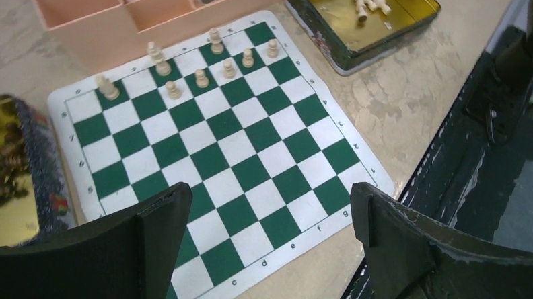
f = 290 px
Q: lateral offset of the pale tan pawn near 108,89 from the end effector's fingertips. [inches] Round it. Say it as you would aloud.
left: nine inches
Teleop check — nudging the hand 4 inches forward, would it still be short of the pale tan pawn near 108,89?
yes
